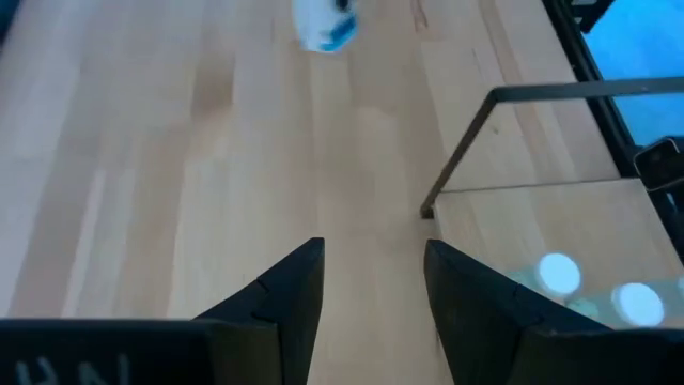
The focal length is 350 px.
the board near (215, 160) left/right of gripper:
Left.
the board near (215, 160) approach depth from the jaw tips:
0.266 meters.
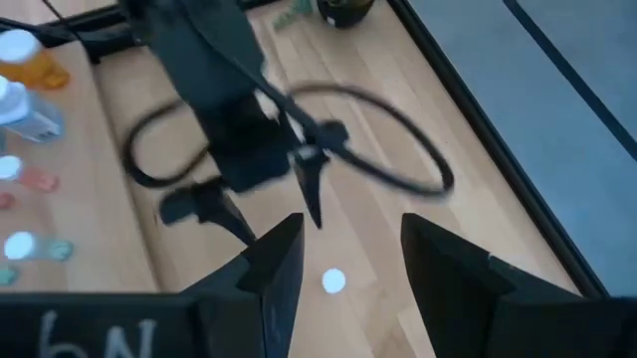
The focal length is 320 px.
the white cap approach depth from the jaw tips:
0.248 meters.
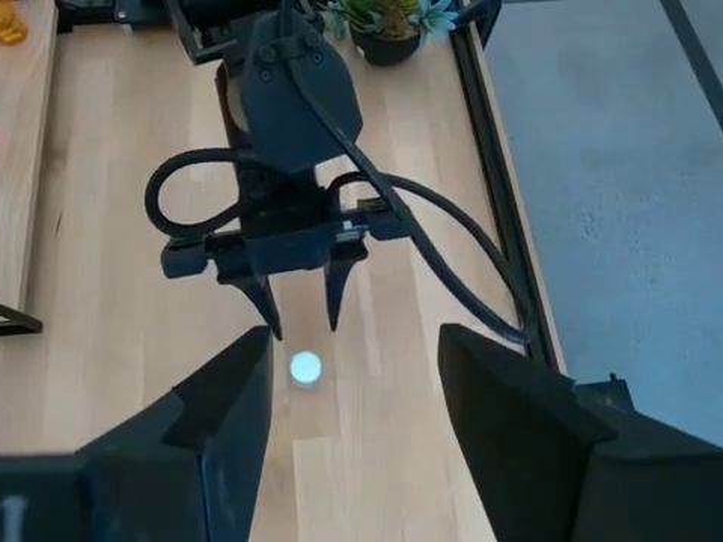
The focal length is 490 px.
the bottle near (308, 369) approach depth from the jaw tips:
0.306 meters.
